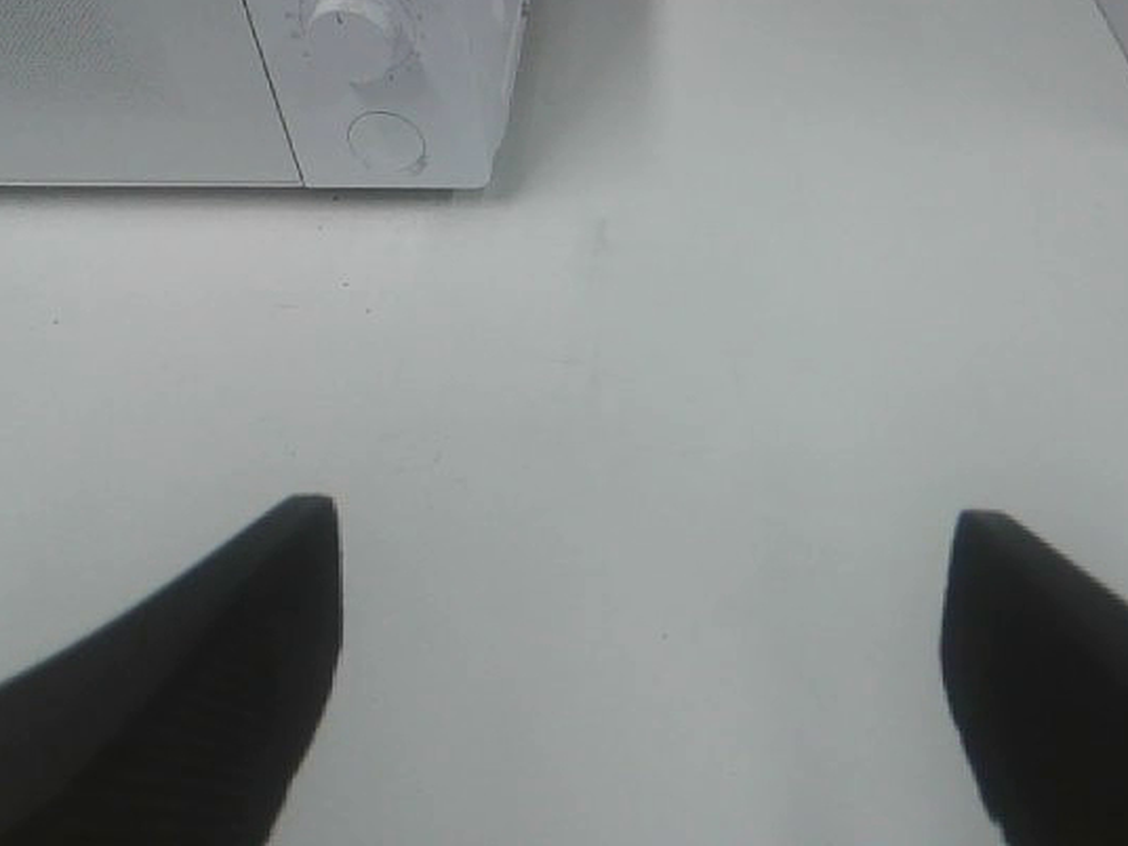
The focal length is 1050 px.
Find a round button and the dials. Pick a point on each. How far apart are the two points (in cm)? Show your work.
Round button: at (386, 144), depth ≈ 49.5 cm
Dials: at (354, 38), depth ≈ 43.7 cm
Difference in the image plane ≈ 3.5 cm
Depth difference = 49.5 - 43.7 = 5.8 cm
Distance = sqrt(difference in the image plane^2 + depth difference^2) = sqrt(3.5^2 + 5.8^2) = 6.8 cm
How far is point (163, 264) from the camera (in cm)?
50.5
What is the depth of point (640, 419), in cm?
43.9
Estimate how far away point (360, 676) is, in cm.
36.6
